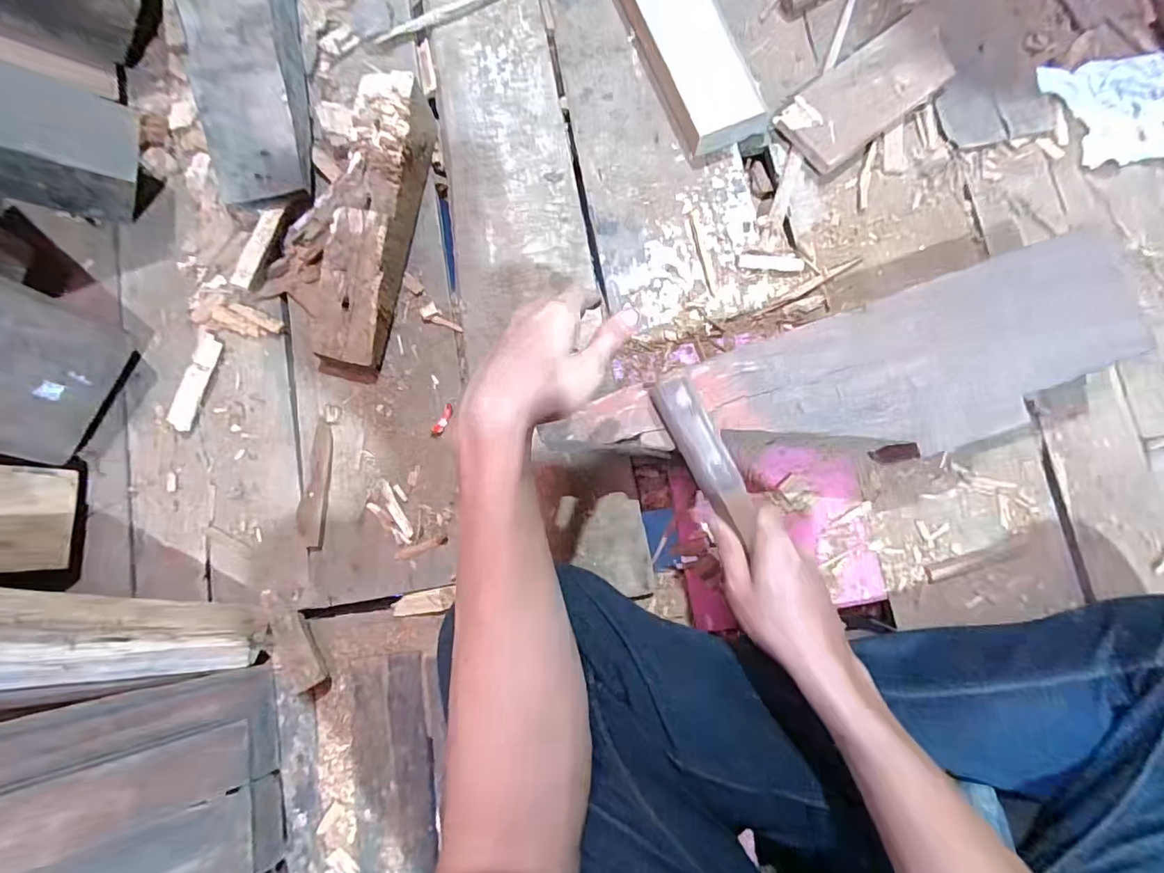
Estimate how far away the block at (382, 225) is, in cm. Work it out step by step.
Edge pixels: (406, 71), (344, 371)
Actual size ≈ 31.6 cm
Size in the image = √((406 - 344)² + (371 - 71)²) = 306 px
Focal length ≈ 530 px
Distance from the camera = focal length · actual size / size in the image = 530 · 31.6 / 306 = 54.7 cm
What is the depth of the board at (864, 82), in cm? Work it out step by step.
Edge pixels: (791, 145), (939, 29)
Actual size ≈ 20.1 cm
Size in the image = √((939 - 791)² + (145 - 29)²) = 188 px
Distance from the camera = focal length · actual size / size in the image = 530 · 20.1 / 188 = 56.7 cm
